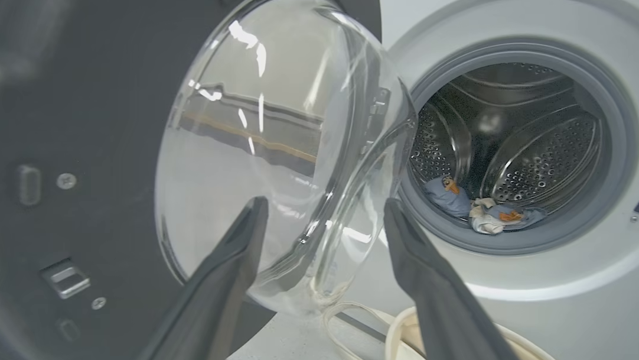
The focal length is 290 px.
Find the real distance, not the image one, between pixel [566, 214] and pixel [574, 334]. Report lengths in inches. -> 7.9 inches
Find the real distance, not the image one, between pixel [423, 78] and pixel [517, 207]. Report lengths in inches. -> 11.6 inches
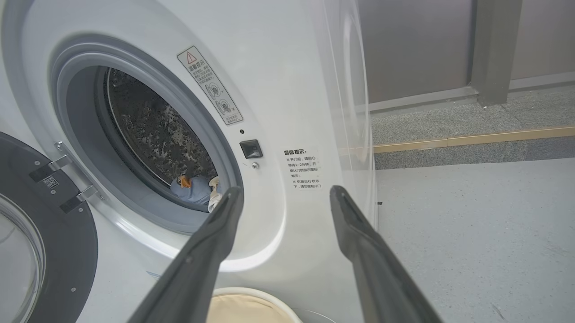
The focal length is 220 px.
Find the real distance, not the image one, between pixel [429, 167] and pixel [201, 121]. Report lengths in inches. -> 34.3 inches
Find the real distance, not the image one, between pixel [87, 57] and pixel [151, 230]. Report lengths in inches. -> 13.7 inches
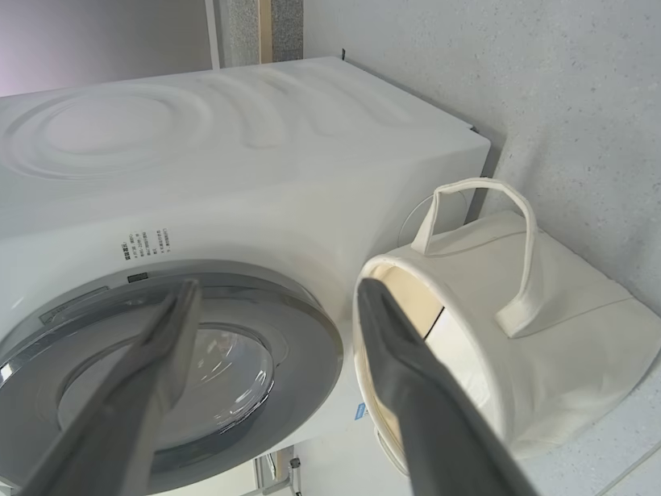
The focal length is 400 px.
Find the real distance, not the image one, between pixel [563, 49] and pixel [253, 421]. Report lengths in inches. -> 26.0 inches
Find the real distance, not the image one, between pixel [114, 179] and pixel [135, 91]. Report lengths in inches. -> 11.7 inches
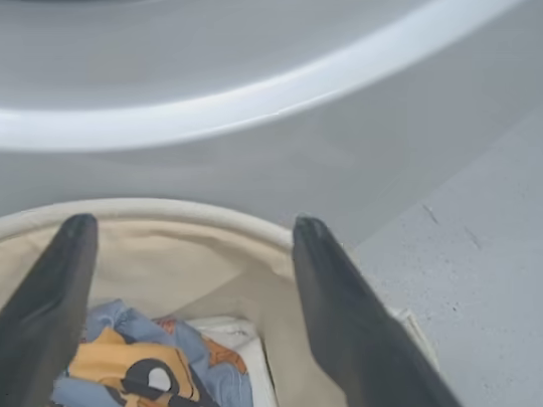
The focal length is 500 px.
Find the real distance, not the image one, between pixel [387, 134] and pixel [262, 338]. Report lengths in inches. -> 7.5 inches
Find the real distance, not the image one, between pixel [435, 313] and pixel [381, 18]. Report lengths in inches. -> 19.1 inches
